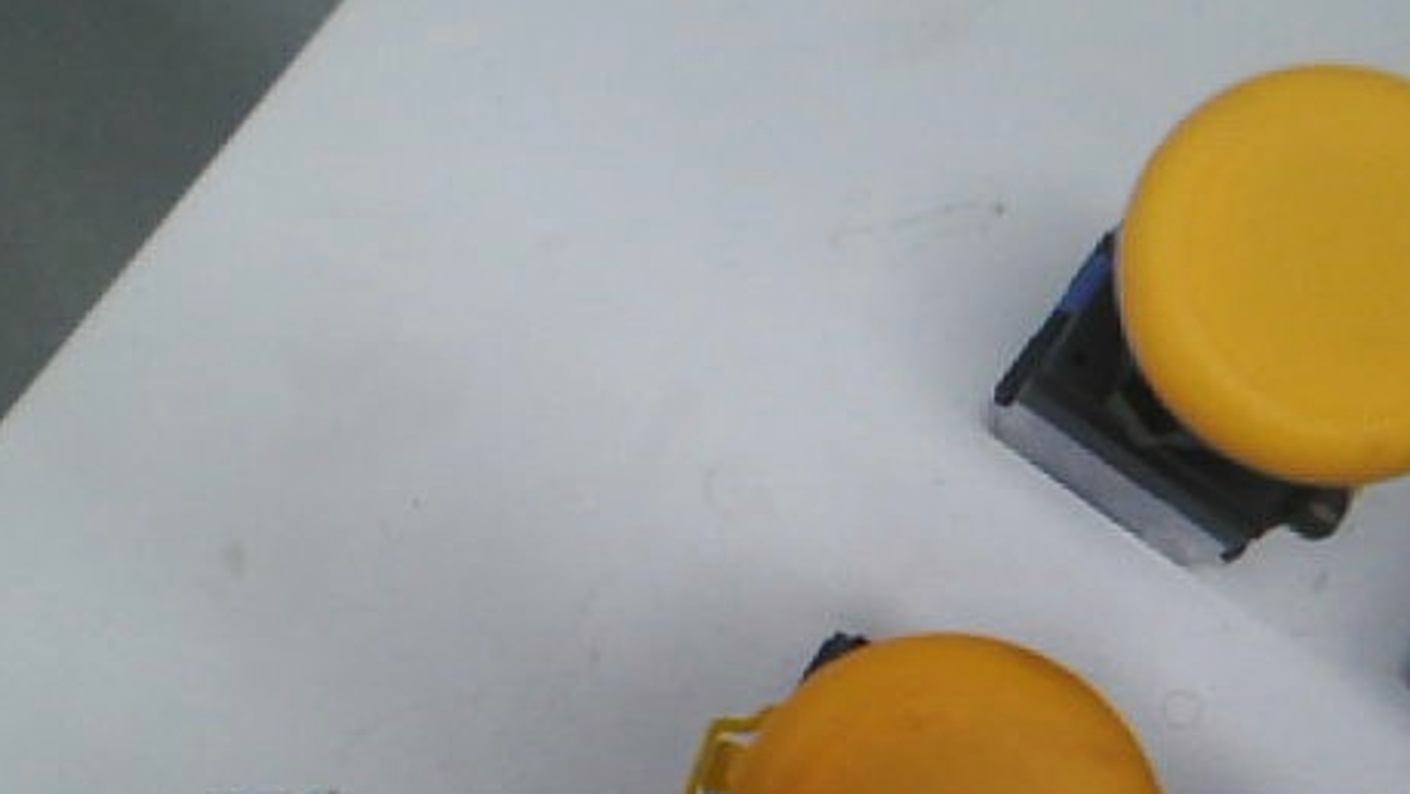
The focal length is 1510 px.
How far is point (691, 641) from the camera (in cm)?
20.0
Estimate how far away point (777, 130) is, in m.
0.210
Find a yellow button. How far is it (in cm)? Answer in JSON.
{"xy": [1334, 287], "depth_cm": 13.4}
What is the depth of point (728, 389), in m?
0.205
